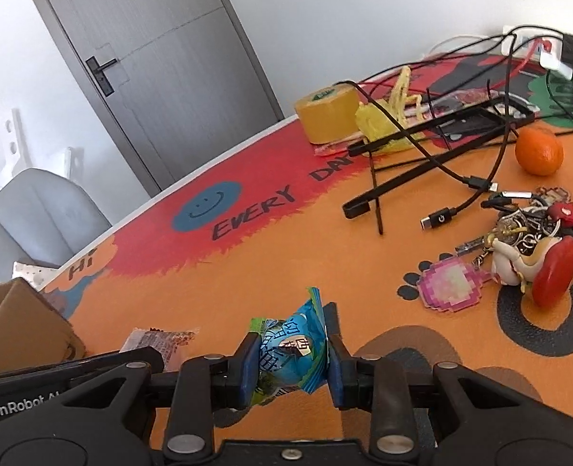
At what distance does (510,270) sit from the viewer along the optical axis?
170 millimetres

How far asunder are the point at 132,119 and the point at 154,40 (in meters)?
0.434

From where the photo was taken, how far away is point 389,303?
0.213 metres

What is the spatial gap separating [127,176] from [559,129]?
1918 millimetres

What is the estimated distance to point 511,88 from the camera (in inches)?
14.53

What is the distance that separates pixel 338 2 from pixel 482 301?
973mm

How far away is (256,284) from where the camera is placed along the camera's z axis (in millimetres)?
276

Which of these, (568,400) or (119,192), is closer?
(568,400)

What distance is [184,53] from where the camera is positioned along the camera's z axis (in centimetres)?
164.7

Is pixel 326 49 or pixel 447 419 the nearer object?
pixel 447 419

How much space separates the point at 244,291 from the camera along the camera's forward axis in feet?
0.902

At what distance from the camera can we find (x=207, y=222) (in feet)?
1.270

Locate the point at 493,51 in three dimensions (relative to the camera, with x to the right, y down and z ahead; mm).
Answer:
(349, -317, 477)

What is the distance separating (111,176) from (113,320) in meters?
1.686

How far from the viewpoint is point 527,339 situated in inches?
6.03

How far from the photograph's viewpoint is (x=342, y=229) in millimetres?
285

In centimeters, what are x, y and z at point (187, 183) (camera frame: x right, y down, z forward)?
(-14.6, -7.5, 51.3)

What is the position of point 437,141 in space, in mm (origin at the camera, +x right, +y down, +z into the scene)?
(151, -94, 329)

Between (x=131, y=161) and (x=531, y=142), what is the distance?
1.886m

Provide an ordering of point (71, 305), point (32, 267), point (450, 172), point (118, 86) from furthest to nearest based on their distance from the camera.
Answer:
point (118, 86) → point (32, 267) → point (71, 305) → point (450, 172)

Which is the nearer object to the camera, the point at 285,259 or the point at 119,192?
the point at 285,259

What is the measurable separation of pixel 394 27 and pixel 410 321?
79.7cm

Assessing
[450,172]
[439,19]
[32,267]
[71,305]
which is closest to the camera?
[450,172]
